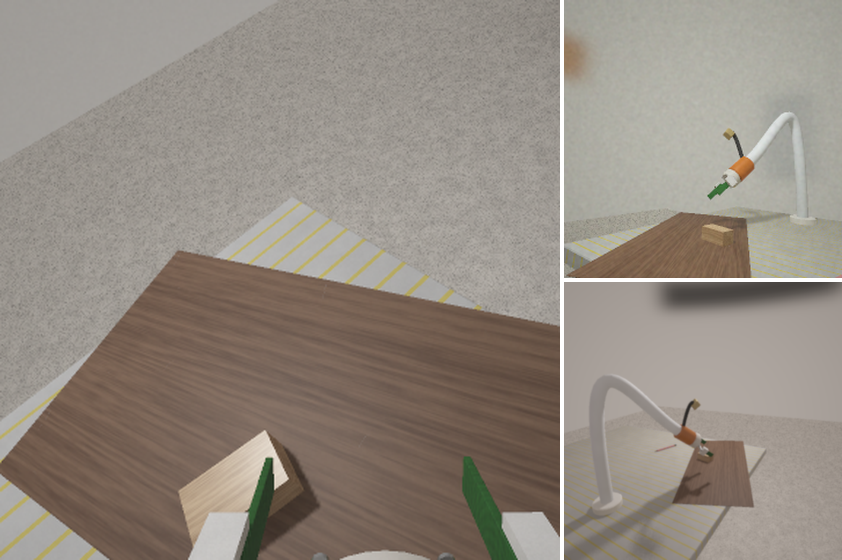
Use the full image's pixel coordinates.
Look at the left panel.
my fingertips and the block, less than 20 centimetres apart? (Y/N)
Y.
